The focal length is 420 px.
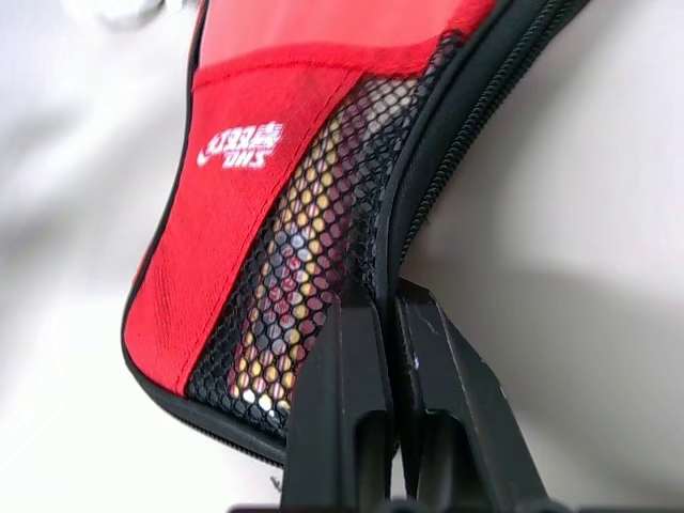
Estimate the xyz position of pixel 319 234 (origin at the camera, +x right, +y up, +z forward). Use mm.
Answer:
(-5, 5, 103)

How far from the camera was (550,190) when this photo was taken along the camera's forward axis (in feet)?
0.35

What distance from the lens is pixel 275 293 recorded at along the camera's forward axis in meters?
0.10

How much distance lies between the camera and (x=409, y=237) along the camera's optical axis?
9.9 centimetres

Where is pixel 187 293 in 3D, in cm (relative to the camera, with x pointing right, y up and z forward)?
(-4.4, -1.1, 12.5)

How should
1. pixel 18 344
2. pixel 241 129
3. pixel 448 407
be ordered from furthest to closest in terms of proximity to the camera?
pixel 18 344 > pixel 241 129 > pixel 448 407

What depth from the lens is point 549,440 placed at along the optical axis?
93mm

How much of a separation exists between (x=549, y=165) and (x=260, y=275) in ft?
0.26

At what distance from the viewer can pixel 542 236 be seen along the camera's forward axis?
105mm

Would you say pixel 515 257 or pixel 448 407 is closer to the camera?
pixel 448 407

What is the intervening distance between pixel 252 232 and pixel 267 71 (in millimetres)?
54

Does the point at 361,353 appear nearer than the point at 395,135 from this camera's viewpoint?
Yes

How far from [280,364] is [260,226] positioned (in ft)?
0.12

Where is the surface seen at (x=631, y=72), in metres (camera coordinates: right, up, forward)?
(0.074, 0.047, 0.106)

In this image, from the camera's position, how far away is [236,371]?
0.345ft

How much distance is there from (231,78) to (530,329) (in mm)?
122

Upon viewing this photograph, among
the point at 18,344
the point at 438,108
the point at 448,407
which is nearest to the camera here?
the point at 448,407

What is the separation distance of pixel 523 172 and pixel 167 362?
111mm

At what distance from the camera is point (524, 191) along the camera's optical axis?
0.11 meters

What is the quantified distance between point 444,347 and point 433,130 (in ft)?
0.16

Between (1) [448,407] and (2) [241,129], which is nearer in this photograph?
(1) [448,407]

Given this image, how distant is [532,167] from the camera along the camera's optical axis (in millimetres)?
110

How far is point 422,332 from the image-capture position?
7.2 centimetres
